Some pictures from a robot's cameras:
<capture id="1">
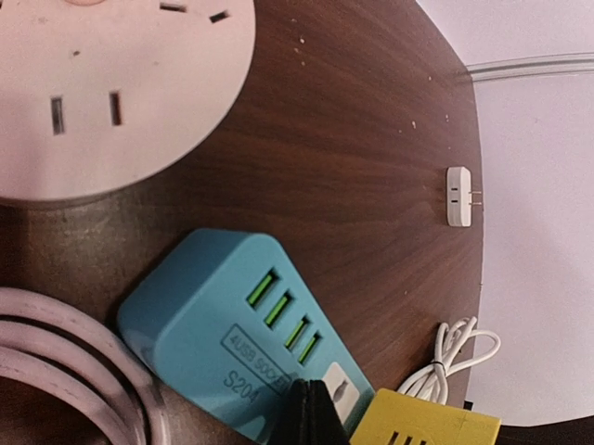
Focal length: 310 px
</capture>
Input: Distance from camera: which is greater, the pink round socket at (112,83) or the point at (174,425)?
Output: the point at (174,425)
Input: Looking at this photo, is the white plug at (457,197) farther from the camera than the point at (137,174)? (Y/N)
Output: Y
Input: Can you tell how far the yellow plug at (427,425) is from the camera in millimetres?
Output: about 104 mm
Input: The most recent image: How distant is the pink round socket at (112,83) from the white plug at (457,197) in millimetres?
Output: about 317 mm
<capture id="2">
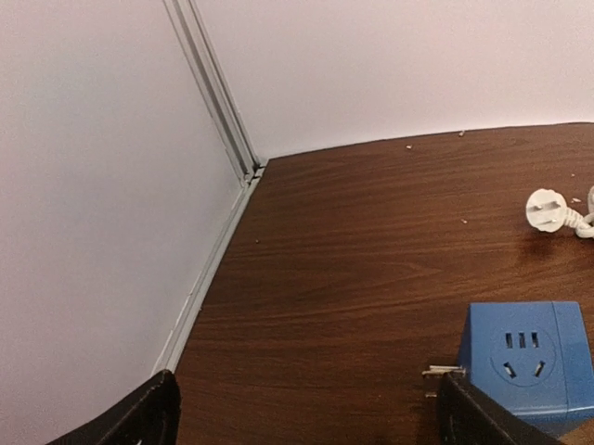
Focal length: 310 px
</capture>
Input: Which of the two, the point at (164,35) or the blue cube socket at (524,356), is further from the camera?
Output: the point at (164,35)
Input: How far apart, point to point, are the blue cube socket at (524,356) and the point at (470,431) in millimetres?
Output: about 55 mm
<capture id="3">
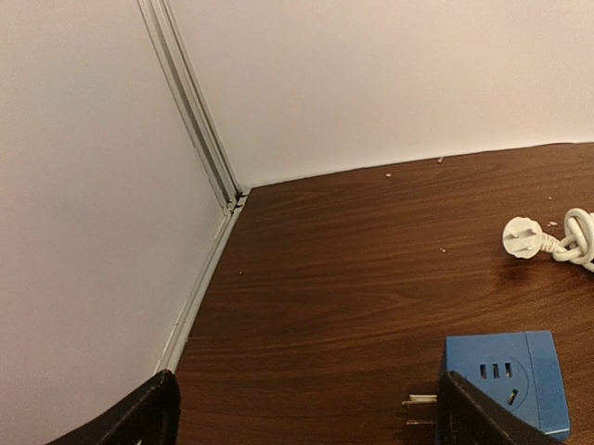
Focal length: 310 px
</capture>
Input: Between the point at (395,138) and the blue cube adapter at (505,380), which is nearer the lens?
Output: the blue cube adapter at (505,380)
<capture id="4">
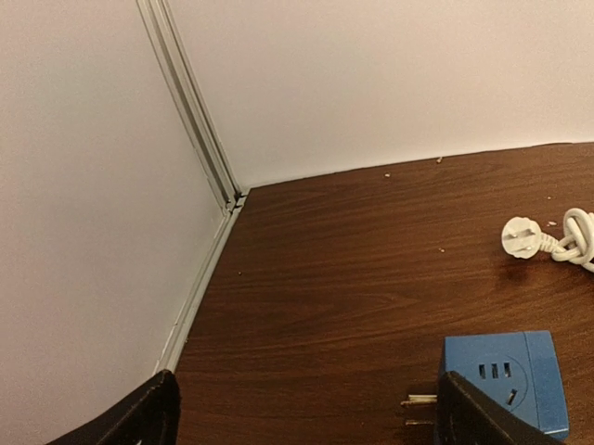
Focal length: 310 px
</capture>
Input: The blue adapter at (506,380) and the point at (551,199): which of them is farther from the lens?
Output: the point at (551,199)
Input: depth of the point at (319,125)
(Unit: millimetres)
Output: about 431 mm
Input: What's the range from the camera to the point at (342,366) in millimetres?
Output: about 205 mm
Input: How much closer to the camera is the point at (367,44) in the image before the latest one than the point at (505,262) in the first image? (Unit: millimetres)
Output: 159 mm
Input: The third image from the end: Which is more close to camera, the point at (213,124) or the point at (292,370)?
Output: the point at (292,370)
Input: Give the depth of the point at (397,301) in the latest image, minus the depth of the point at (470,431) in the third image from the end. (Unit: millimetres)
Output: 167 mm
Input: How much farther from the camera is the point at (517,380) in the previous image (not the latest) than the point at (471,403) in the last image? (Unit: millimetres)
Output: 39 mm
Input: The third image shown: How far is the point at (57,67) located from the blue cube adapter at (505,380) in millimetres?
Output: about 392 mm
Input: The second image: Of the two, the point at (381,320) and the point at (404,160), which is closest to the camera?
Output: the point at (381,320)
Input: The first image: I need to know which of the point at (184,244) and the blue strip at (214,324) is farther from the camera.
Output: the point at (184,244)
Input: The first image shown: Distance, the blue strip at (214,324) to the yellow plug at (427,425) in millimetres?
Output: about 96 mm
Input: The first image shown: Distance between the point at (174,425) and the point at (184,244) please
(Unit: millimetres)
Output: about 67 mm
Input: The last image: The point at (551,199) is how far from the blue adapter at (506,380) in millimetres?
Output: about 265 mm
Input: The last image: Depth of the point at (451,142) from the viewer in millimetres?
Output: about 412 mm
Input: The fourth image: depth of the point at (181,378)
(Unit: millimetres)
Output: about 226 mm
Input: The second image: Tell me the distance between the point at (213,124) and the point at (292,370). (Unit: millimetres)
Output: about 355 mm
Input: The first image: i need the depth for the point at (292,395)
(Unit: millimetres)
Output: about 81 mm
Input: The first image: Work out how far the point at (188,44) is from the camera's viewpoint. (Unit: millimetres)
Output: about 64 mm
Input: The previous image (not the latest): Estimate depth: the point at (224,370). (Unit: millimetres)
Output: about 225 mm
